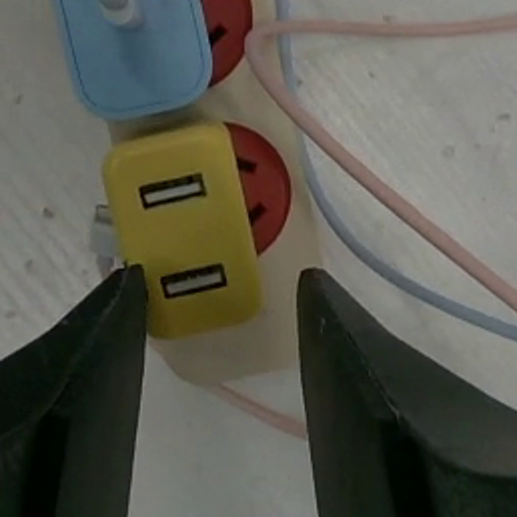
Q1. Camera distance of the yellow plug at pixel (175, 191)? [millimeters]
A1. 149 millimeters.

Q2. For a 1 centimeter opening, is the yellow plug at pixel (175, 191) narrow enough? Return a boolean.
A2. False

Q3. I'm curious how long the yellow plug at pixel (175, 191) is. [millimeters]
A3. 39 millimeters.

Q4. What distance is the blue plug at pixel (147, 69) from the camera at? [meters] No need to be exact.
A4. 0.15 meters.

